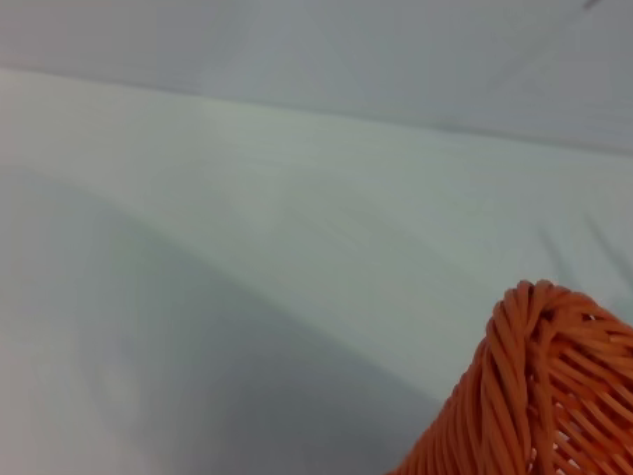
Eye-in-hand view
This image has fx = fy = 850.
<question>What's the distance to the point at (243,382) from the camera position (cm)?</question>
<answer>37.1 cm.</answer>
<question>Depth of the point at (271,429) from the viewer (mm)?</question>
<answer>367 mm.</answer>
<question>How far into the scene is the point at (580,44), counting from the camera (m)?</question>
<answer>0.530 m.</answer>
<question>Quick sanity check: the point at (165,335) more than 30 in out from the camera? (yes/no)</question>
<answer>No.</answer>
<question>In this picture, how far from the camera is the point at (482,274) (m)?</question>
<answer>0.536 m.</answer>
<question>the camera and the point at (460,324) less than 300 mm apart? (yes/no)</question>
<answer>No.</answer>
